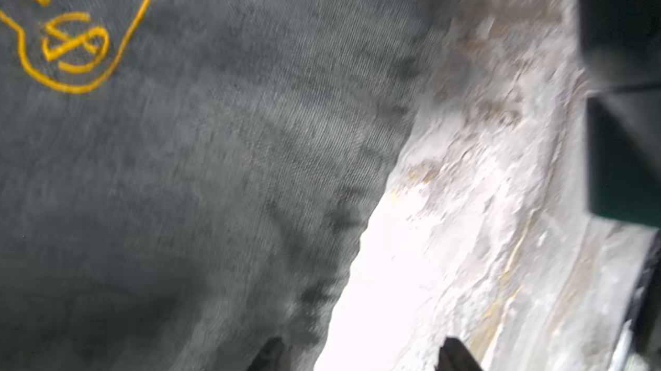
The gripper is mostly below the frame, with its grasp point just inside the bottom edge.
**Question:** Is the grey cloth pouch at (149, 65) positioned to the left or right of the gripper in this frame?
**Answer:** Confirmed: left.

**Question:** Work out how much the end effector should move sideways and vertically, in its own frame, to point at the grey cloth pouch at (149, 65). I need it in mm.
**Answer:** Move 73 millimeters left and 62 millimeters up.

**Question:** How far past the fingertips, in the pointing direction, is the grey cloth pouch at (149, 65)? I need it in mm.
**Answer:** Around 56 millimeters to go.

